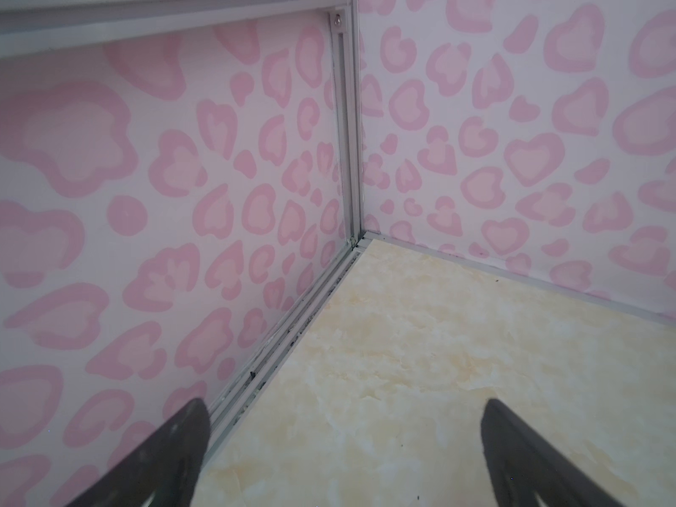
Looking at this photo, what's the depth of the point at x=71, y=99? Answer in a sentence.
The point at x=71, y=99 sits about 22.0 centimeters away.
What's the camera's distance to the point at x=592, y=26? Answer in a sentence.
The camera is 31.9 centimeters from the point at x=592, y=26.
Tell me how far into the scene the point at x=567, y=60 sits, measured from the camera. Tell me briefly.
Somewhere near 34.3 centimeters.
How far is the point at x=107, y=332 to the point at x=71, y=99? Tell me briefly.
19.7 centimeters
Depth estimate for the point at x=193, y=61, please. Tell me briefly.
Roughly 28.6 centimeters.
Can you tell how far the point at x=107, y=332 is from the camera? Tell me briefly.
Roughly 28.6 centimeters from the viewpoint.
How far away from the viewer does the point at x=53, y=451 sit? Answer in a sentence.
It's roughly 27.1 centimeters from the lens.
